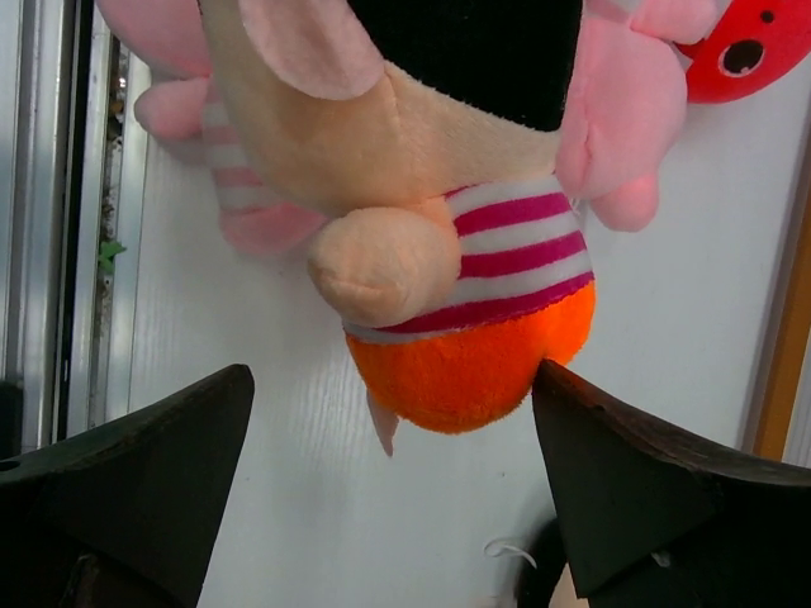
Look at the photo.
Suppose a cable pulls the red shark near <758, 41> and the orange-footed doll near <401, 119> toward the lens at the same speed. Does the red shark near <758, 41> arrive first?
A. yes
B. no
B
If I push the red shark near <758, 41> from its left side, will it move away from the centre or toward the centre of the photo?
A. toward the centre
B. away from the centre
B
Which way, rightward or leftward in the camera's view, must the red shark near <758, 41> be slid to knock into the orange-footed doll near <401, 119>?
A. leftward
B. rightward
A
